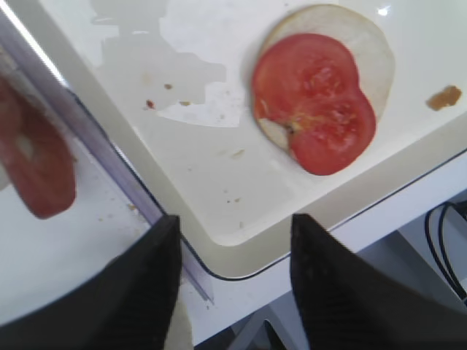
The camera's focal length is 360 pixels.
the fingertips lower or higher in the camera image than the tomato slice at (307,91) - lower
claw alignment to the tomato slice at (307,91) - 4.2 centimetres right and 3.1 centimetres up
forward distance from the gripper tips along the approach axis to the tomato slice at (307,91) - 10.3 centimetres
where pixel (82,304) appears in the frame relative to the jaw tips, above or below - below
